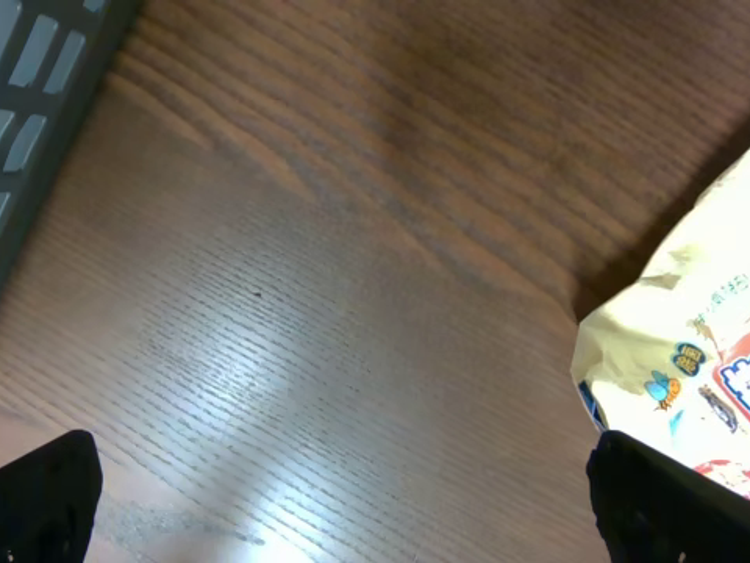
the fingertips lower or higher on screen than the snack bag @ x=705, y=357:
lower
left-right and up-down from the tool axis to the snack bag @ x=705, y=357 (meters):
0.159 right, 0.052 down
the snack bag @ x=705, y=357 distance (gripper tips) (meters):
0.201
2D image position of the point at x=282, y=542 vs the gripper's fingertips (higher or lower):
lower
